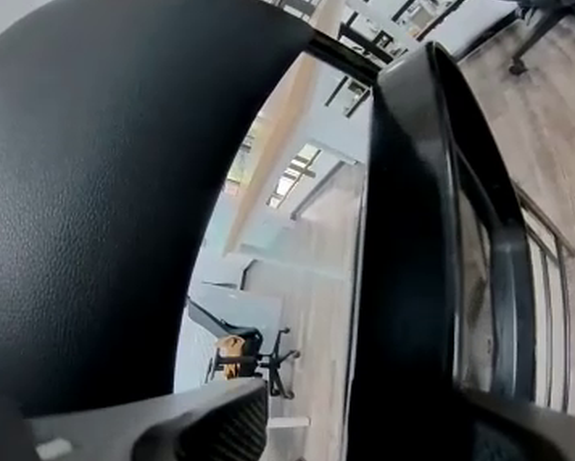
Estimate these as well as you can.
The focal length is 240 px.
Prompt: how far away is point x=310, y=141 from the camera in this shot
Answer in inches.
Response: 19.6 inches.

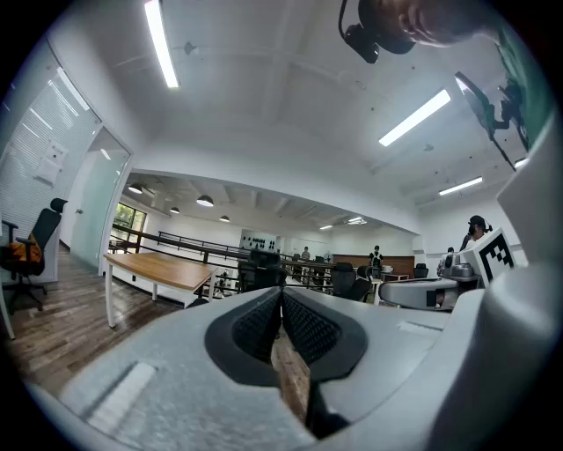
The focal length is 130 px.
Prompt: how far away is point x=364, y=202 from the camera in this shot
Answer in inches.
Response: 113.2 inches.

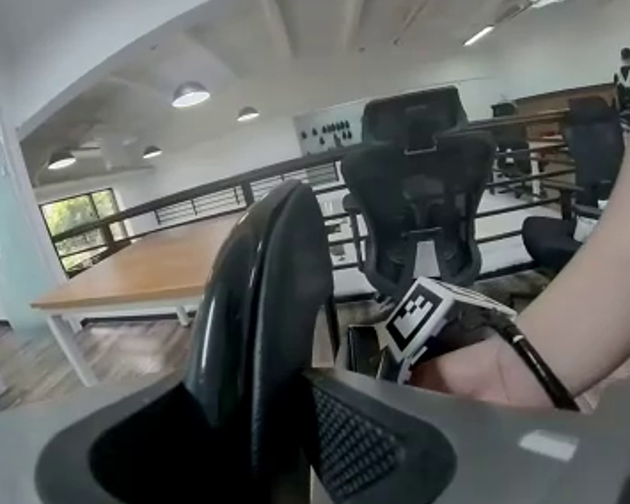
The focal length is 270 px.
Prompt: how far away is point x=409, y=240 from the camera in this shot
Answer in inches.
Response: 41.3 inches.

